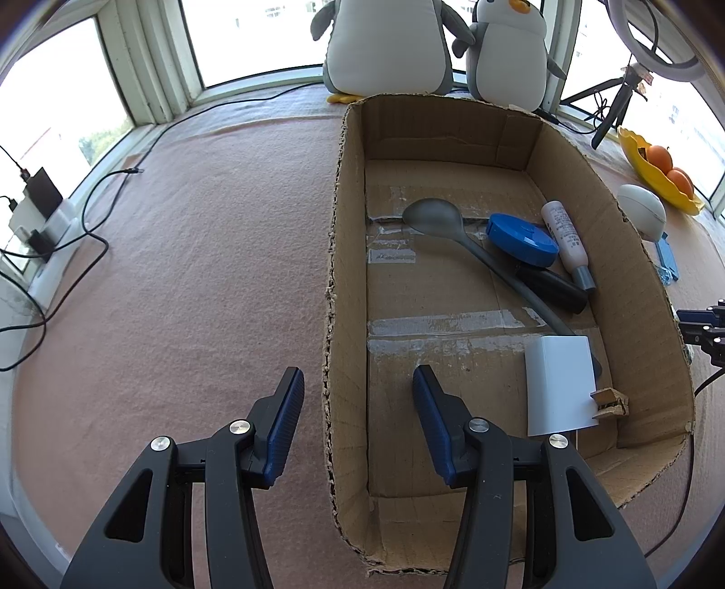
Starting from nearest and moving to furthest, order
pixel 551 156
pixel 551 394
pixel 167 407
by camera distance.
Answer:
pixel 551 394 < pixel 167 407 < pixel 551 156

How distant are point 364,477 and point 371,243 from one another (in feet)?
0.430

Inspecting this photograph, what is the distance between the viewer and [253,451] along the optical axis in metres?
0.071

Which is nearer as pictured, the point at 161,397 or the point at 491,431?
the point at 491,431

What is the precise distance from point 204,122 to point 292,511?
1.626 feet

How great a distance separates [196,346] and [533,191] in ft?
0.926

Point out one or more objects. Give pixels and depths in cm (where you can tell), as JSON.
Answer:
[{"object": "blue round case", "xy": [521, 238], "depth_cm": 13.3}, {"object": "grey spoon", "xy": [435, 218], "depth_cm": 17.0}, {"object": "cardboard box", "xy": [349, 272]}, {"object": "white block", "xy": [560, 385], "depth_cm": 9.8}, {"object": "white tube", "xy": [567, 236], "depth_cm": 14.9}, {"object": "power strip", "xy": [41, 218]}]

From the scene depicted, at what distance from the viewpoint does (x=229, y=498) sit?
0.050 metres

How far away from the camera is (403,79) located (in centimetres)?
27.2

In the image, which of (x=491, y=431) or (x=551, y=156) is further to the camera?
(x=551, y=156)

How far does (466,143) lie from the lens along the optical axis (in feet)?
0.657

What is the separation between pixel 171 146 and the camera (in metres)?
0.296

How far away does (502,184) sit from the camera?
0.654 ft

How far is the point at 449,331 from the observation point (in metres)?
0.141

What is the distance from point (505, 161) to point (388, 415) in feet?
0.767

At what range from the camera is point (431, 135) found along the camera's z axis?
0.199 meters

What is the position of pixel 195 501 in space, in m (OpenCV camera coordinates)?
(-0.086, 0.106, 0.101)

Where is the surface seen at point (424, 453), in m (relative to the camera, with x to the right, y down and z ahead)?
(0.030, 0.069, 0.112)
